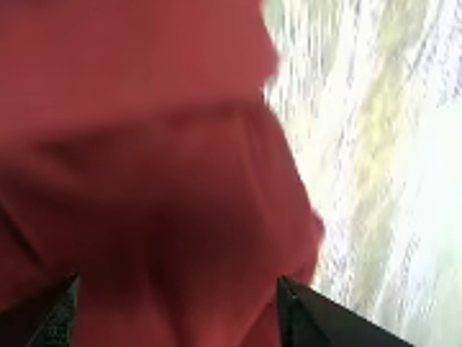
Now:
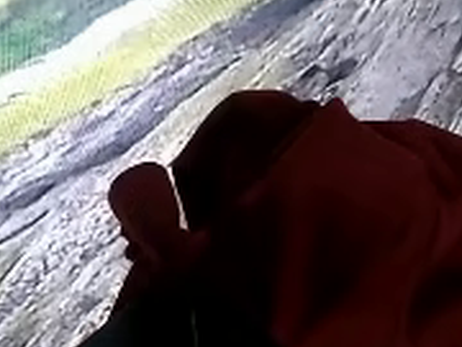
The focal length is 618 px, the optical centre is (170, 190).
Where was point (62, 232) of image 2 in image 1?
out of view
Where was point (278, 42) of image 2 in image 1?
out of view
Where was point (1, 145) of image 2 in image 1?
out of view
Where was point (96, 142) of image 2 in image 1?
out of view
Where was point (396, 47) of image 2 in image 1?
out of view
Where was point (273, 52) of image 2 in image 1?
out of view
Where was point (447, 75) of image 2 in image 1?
out of view
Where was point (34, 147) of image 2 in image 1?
out of view
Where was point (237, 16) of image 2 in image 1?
out of view
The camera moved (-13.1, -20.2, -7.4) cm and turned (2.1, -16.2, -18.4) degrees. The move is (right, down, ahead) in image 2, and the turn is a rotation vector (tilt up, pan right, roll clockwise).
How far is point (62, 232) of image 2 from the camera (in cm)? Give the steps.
In image 1: out of view, so can't triangulate
Depth by eye ≈ 23.0 cm
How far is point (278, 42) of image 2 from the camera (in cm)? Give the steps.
In image 1: out of view, so can't triangulate
Depth by eye ≈ 23.3 cm
